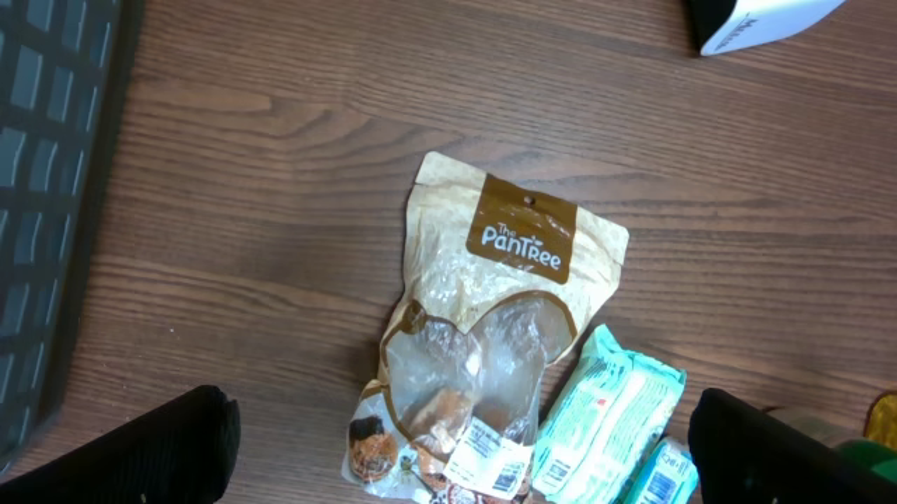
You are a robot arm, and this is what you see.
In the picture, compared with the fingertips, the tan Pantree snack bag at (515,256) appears higher.
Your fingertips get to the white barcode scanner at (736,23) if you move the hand 18.2 cm right, 7.8 cm up and 25.2 cm forward.
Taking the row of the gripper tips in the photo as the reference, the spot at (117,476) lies below it.
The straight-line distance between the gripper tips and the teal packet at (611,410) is 24.4 cm.
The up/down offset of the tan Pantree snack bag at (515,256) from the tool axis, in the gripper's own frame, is 5.5 cm down.
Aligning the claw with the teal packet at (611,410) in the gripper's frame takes 10.8 cm right and 15.5 cm down.
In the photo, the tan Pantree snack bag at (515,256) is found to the right of the gripper.
